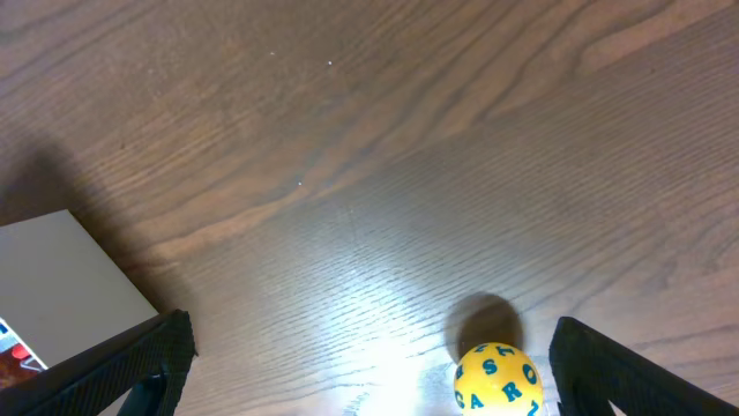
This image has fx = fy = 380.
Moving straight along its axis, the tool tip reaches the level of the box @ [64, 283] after 17.4 cm.
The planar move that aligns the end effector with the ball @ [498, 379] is 9.5 cm right and 15.4 cm down.
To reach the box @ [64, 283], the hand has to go left.
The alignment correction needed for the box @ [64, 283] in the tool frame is 24.6 cm left and 11.1 cm down.
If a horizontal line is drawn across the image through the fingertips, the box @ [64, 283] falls above it.
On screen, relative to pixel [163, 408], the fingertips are higher.
